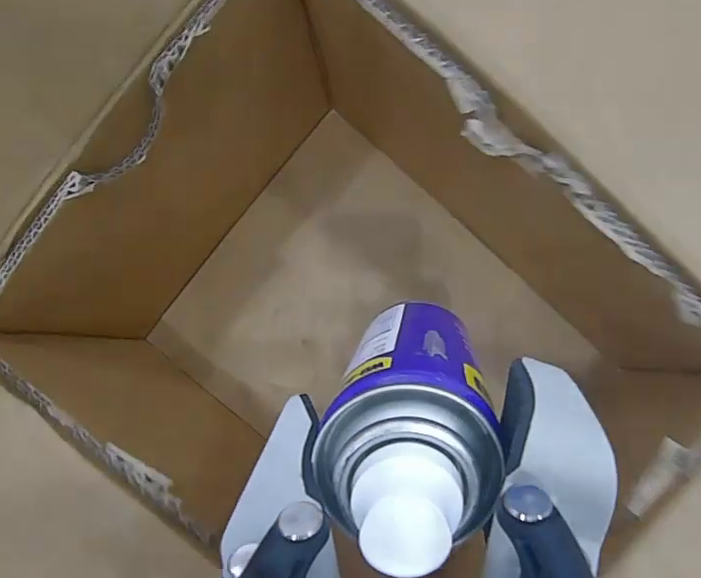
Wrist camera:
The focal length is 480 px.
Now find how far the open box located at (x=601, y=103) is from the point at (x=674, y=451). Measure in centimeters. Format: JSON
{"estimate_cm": 16}
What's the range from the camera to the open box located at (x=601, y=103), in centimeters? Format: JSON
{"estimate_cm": 21}
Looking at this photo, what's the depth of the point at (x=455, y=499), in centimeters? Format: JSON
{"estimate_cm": 9}
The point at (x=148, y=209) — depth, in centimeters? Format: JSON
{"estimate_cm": 30}
